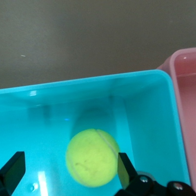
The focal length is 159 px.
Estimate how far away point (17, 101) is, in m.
0.169
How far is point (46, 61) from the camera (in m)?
0.230
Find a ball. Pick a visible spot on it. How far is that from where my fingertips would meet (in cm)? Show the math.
Where the fingertips would meet: pixel (73, 156), depth ≈ 16.4 cm
Ball: pixel (92, 157), depth ≈ 16.6 cm
Ahead = object depth - fingertip depth = 16.6 - 16.4 = 0.2 cm
Right of the fingertips ≈ 2.1 cm
Down from the fingertips ≈ 0.2 cm
Total distance = sqrt(ahead^2 + right^2 + down^2) = sqrt(0.2^2 + 2.1^2 + 0.2^2) = 2.1 cm
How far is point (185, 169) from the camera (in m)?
0.128
